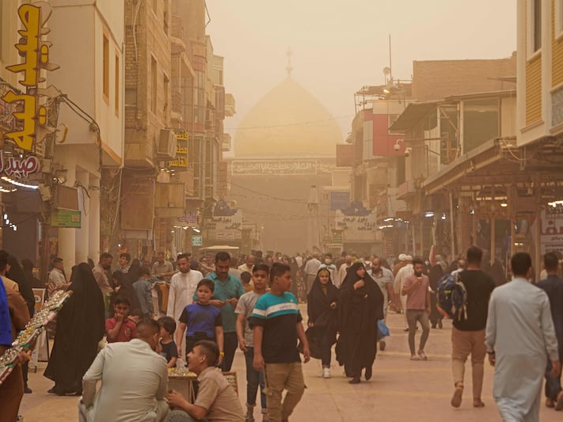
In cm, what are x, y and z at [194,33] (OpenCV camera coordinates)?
(-457, -930, 6028)

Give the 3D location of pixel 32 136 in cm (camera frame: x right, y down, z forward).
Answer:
(-394, -118, 1815)

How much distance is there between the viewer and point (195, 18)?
6053 cm

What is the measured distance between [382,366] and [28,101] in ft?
23.4

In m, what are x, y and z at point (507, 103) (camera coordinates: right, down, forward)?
(7.98, -3.81, 40.76)

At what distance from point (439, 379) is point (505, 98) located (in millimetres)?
27941

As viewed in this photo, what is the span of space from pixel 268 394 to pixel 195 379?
1.62 m

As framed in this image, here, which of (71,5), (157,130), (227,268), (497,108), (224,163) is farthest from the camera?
(224,163)

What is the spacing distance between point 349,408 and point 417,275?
642 cm

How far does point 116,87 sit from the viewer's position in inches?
1096

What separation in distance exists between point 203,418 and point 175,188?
31.9 meters

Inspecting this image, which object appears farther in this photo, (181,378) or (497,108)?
(497,108)

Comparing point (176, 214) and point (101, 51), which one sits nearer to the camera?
point (101, 51)

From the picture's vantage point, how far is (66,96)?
2164 cm

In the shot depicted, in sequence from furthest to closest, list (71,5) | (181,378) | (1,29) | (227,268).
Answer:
(71,5)
(1,29)
(227,268)
(181,378)

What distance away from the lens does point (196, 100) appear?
54561 millimetres

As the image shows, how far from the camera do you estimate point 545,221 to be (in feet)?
88.8

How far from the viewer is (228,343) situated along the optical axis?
11426mm

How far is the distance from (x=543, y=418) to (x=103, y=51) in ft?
54.9

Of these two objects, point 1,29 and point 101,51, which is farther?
point 101,51

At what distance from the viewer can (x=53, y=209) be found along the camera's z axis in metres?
21.1

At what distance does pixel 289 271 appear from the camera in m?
9.69

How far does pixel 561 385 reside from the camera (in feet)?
43.4
